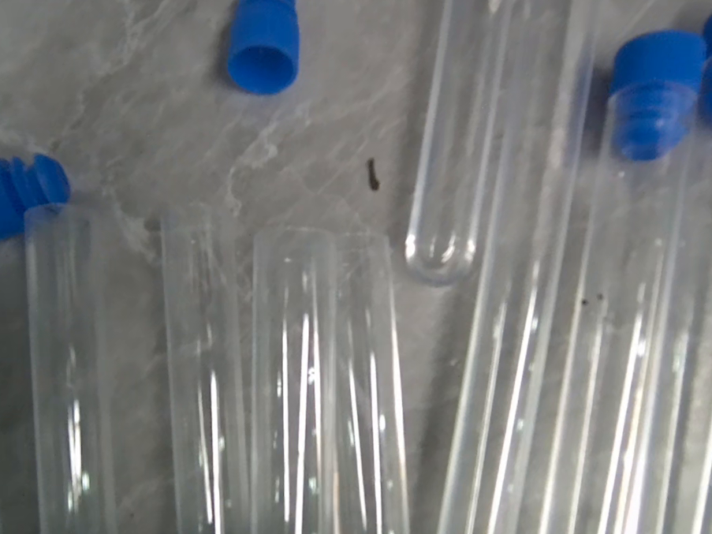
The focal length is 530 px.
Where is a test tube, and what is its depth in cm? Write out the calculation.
Pixel: (545, 87)
Endpoints: (486, 230), (564, 242)
Size in the image = sqrt((564 - 486)^2 + (242 - 230)^2) = 79 px
Physical size ≈ 1.7 cm
Depth = focal length * physical size / size in the image = 530 * 1.7 / 79 = 11.4 cm
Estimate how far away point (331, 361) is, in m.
0.115
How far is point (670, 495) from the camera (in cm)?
10.6
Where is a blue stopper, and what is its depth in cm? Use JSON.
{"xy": [4, 186], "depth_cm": 11.3}
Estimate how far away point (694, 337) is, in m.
0.109
